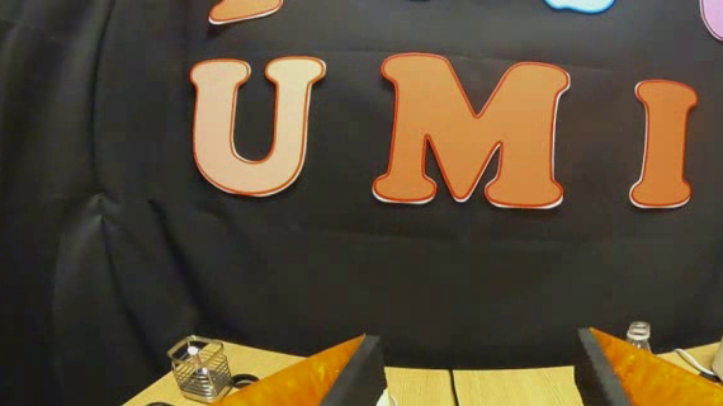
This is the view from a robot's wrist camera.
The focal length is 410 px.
[request] How far from the camera would you say the surface at column 193, row 344 is? No need to be exact. Write numbers in words.
[reply] six hundred thirty-five millimetres
[request] Where along the depth axis is the surface at column 713, row 58, counting from the camera? No need to be exact. Write numbers in words.
[reply] five hundred thirty-eight millimetres
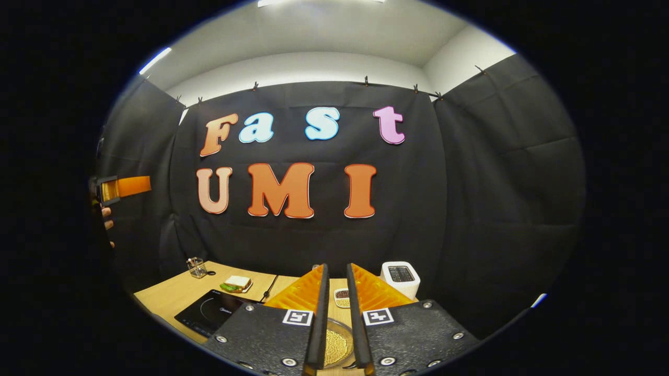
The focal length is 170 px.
[request] How far from the camera would you say the surface at column 199, row 161 is? No need to be exact. Write numbers in words.
[reply] seven hundred forty-nine millimetres
[request] Where along the depth axis is the surface at column 303, row 167, counting from the camera? No need to be exact. Write numbers in words.
[reply] eight hundred twelve millimetres
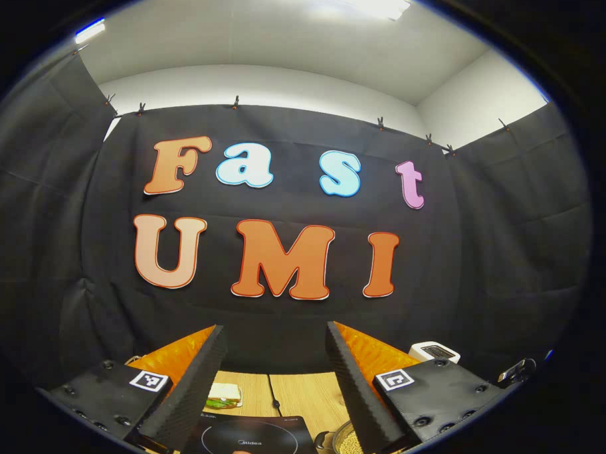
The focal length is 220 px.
[request] How far from the camera would you say the surface at column 109, row 269 is? No need to be exact. Write numbers in words.
[reply] five hundred seventy-five millimetres
[request] Where along the depth axis is the surface at column 229, row 96, counting from the camera? No need to be exact. Write numbers in words.
[reply] one thousand seven hundred forty-nine millimetres
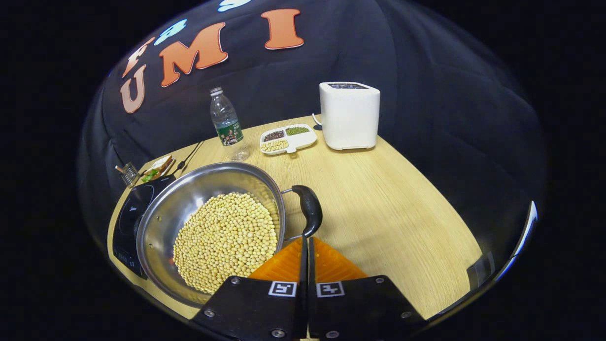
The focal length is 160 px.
[request] How far from the camera would you say the surface at column 175, row 170 is? No need to be exact. Write numbers in words.
[reply] three hundred eighty-two millimetres
[request] Where along the depth axis is the surface at column 297, row 65, counting from the camera? No need to be exact. Write numbers in words.
[reply] five hundred six millimetres
